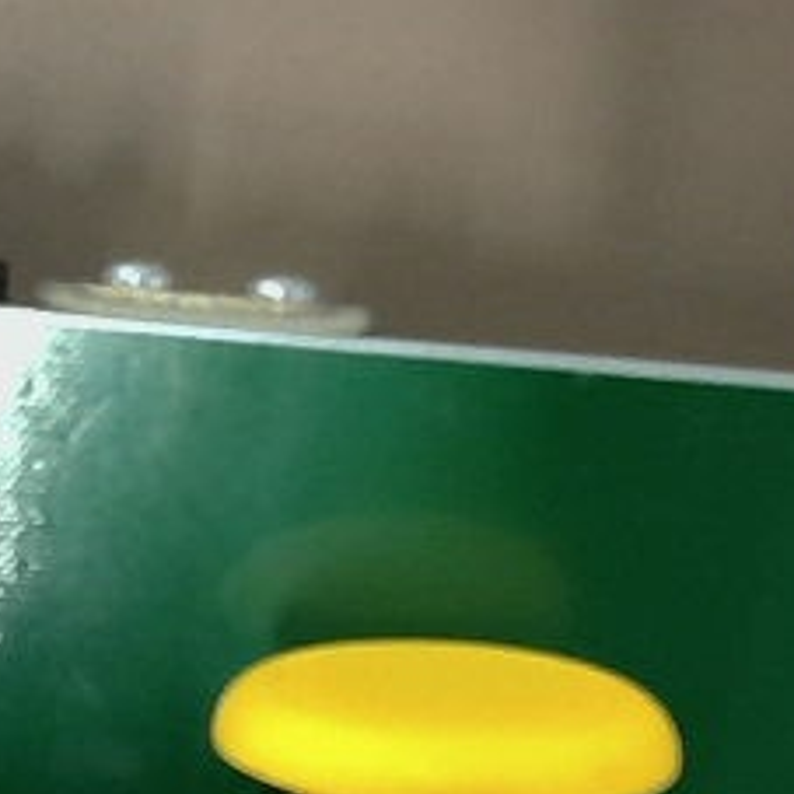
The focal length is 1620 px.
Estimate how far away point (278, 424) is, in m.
0.158
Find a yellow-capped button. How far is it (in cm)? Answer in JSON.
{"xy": [431, 757], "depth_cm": 13.2}
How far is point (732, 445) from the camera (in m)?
0.159
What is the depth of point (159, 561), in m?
0.159
